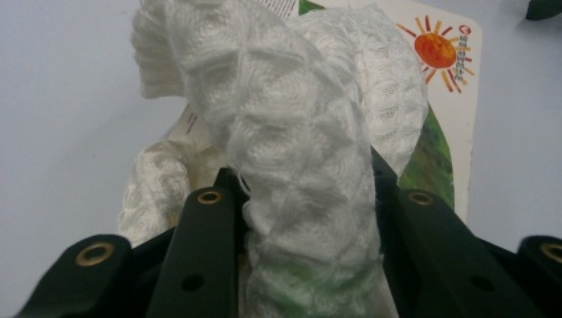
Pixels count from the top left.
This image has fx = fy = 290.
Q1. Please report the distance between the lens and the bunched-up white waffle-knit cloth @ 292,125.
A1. 2.5 in

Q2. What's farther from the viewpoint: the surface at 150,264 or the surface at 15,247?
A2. the surface at 15,247

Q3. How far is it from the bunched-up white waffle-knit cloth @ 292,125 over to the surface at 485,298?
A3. 1.9 in

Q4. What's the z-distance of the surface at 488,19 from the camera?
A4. 7.0 in

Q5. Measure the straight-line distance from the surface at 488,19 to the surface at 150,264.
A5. 8.8 in

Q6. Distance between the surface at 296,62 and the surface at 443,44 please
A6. 4.9 in

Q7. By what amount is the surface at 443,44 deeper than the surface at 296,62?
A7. 3.3 in

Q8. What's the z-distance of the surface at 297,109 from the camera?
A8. 2.6 in

